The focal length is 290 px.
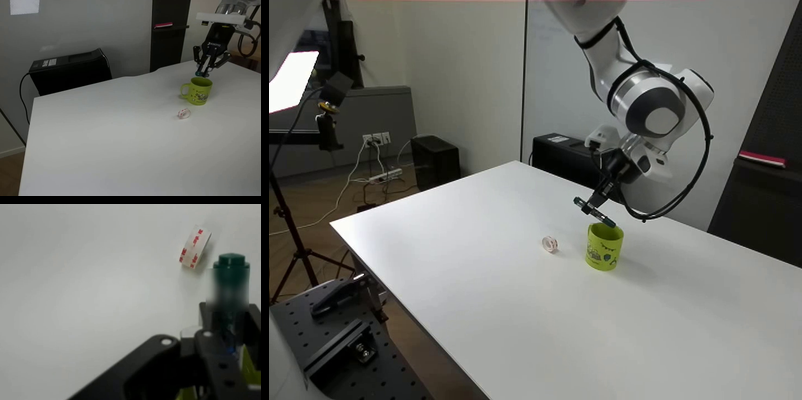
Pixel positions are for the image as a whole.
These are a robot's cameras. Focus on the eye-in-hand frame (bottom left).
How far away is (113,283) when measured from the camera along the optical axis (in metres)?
0.330

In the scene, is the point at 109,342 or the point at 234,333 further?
the point at 109,342

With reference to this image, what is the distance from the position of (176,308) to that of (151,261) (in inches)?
2.36

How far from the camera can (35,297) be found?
1.113 ft

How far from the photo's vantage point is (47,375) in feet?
1.076

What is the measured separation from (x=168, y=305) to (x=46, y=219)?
171 mm

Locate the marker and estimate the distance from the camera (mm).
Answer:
(231, 276), 147 mm

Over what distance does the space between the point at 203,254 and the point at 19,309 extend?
0.211 meters

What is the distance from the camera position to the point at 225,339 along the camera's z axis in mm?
152

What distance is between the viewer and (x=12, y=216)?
353 millimetres

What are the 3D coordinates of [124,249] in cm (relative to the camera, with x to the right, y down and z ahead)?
(-0.6, -6.0, 33.2)

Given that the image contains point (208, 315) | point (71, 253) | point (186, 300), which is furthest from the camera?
point (71, 253)

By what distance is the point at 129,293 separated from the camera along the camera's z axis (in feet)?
1.069

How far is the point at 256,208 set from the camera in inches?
12.48

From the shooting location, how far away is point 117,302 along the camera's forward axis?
0.327 metres

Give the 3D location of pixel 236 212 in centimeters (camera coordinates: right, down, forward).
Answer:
(12.3, -10.4, 32.0)

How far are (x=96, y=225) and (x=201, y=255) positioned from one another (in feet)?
0.410

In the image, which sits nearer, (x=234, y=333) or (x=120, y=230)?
(x=234, y=333)
